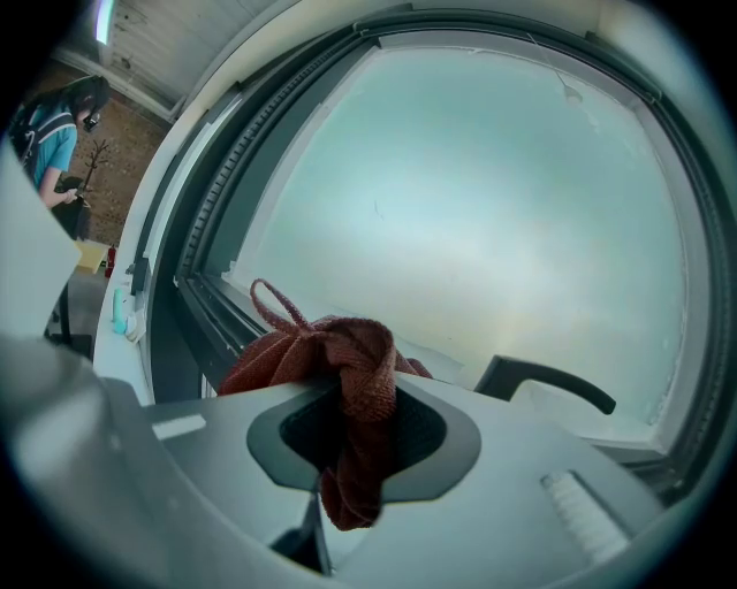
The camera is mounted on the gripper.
**Find which of the surface at x=461, y=249 and the surface at x=394, y=181 lies farther from the camera.**
surface at x=394, y=181

**Tell me if the surface at x=294, y=163 is farther away than the surface at x=420, y=383.**
yep

**Which one is closer up, the surface at x=213, y=278 or the surface at x=301, y=398?**
surface at x=301, y=398

